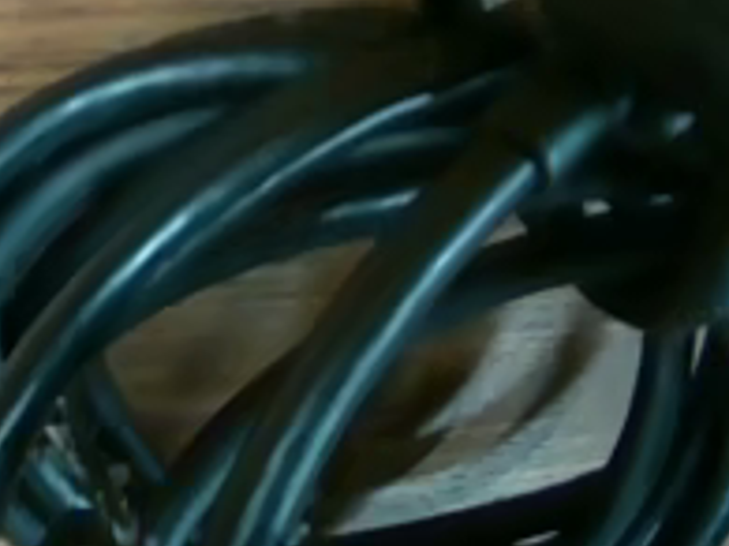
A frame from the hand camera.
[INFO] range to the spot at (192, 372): 15.4 cm.
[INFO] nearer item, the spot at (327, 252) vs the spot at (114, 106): The spot at (114, 106).
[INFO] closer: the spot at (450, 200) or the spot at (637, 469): The spot at (450, 200).
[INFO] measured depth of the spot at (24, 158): 11.8 cm.
